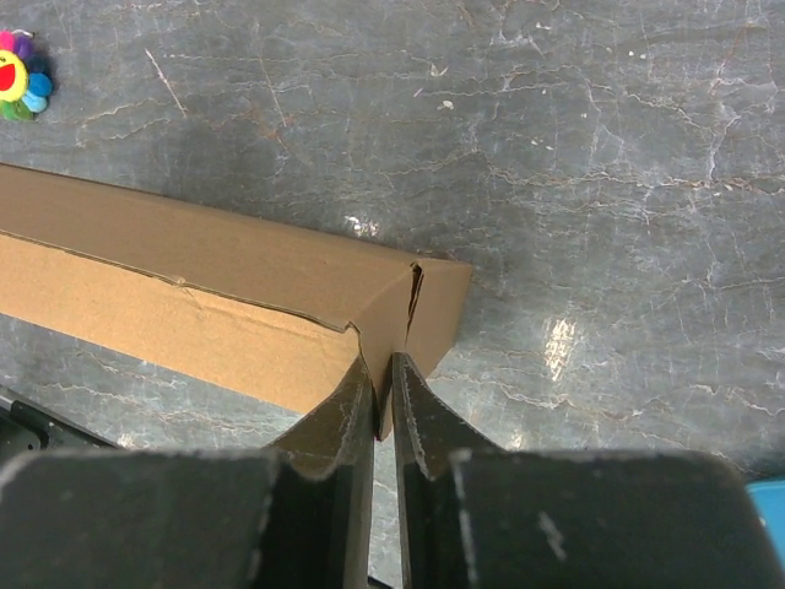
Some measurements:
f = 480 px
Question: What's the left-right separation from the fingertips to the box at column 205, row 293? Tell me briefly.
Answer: Around 2.3 inches left.

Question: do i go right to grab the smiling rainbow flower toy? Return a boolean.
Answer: false

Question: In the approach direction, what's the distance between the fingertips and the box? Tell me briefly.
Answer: 0.9 inches in the pointing direction.

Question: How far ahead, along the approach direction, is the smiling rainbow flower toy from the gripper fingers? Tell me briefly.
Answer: Estimated 12.6 inches.

